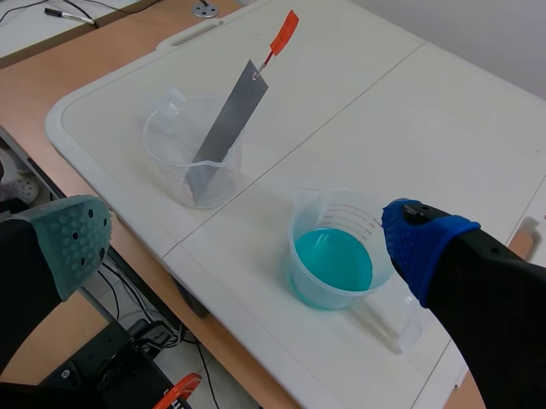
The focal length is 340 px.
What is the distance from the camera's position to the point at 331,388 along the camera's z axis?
0.288m

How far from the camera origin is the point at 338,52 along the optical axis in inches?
20.94

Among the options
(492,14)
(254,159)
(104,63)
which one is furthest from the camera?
(104,63)

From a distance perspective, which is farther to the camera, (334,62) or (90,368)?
(334,62)

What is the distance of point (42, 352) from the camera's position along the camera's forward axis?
465 mm

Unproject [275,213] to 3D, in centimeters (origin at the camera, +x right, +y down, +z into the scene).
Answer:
(-0.3, 1.2, 37.3)

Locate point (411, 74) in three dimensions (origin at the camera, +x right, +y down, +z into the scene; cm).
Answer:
(20.8, -20.0, 51.7)

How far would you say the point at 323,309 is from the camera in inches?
12.44

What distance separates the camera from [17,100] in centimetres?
71.0

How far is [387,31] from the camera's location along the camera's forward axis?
57.2 centimetres

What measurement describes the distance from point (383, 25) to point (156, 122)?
45.6 centimetres

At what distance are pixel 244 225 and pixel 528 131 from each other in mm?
428

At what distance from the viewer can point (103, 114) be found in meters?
0.423

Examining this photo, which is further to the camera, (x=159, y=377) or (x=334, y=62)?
(x=334, y=62)

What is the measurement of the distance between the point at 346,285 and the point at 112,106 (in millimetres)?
364

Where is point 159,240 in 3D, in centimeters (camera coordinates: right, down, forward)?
(-12.2, 3.9, 34.4)

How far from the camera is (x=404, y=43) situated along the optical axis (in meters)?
0.556

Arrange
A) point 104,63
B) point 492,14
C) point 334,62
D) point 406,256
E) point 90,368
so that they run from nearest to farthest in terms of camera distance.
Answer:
1. point 406,256
2. point 90,368
3. point 334,62
4. point 492,14
5. point 104,63

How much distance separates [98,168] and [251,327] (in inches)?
9.84

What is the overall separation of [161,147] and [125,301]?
84.0cm

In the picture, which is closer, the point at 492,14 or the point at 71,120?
the point at 71,120

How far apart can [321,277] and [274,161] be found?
15.8 cm

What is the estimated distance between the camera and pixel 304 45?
53.3 centimetres
